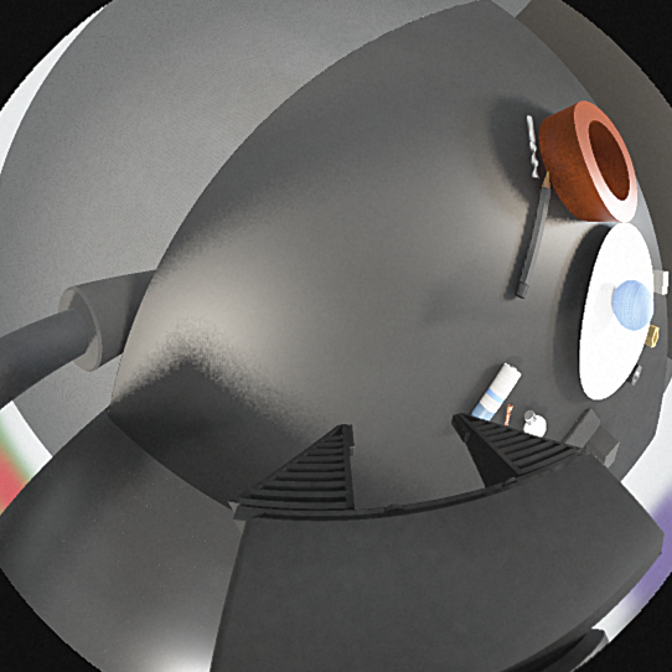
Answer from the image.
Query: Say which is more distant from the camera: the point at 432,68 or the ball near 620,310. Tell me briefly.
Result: The ball near 620,310 is the farther one.
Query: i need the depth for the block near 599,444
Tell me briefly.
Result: About 8.1 inches.
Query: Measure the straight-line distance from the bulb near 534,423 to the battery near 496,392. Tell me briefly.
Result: Somewhere around 3.0 inches.
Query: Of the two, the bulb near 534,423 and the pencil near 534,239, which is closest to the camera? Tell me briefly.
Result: The pencil sits closer.
